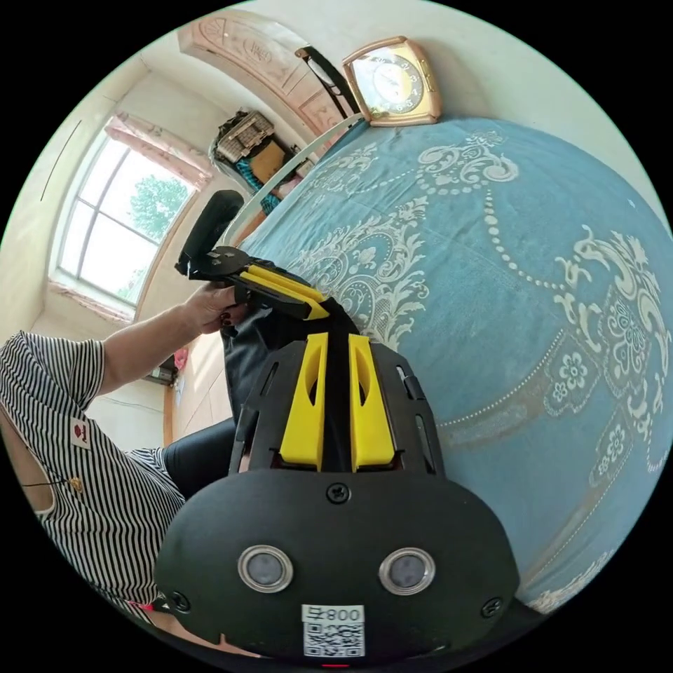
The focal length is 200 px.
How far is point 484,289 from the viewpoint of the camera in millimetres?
174

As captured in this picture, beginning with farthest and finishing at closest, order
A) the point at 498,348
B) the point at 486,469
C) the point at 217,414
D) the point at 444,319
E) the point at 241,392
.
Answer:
the point at 217,414 > the point at 241,392 > the point at 444,319 > the point at 498,348 > the point at 486,469

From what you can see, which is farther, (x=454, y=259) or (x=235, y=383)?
(x=235, y=383)

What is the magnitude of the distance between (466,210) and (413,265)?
12.3 centimetres

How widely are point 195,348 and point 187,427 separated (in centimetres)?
107.1

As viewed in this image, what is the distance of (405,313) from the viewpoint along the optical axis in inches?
8.74

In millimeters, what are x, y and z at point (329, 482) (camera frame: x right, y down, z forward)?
(-3, 39, 47)

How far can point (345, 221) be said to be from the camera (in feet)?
1.134

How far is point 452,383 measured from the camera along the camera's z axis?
170 mm

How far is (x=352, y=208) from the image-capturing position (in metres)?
0.349

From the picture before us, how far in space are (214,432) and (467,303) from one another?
0.466m

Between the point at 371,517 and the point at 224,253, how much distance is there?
282mm

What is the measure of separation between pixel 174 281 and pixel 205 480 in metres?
3.079

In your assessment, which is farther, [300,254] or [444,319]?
[300,254]

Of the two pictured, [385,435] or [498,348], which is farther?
[498,348]

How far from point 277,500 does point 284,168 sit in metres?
0.832

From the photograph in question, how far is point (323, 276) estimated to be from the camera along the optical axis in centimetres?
32.6

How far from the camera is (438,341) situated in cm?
19.0

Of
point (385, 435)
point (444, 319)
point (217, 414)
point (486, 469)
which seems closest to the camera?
point (385, 435)

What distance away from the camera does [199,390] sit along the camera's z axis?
177.5 cm

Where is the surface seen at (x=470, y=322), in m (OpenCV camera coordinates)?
(0.134, -0.020, 0.175)

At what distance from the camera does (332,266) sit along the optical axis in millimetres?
322

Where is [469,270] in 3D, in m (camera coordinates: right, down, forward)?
(0.149, -0.081, 0.189)
